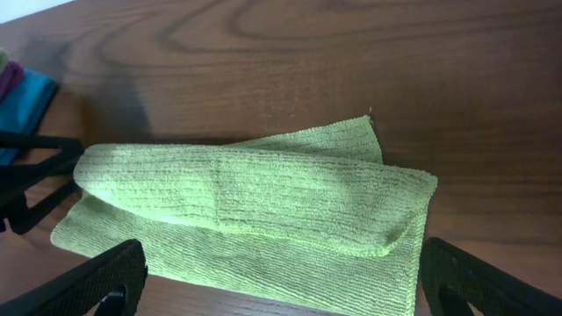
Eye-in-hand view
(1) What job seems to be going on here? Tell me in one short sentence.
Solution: A green cloth is being folded on a wooden surface.
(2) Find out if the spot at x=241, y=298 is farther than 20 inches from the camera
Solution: no
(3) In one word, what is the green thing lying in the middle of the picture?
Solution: Cloth
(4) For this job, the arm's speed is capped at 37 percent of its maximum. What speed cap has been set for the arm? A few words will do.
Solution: 37 percent of maximum
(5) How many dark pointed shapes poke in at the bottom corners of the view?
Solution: Two
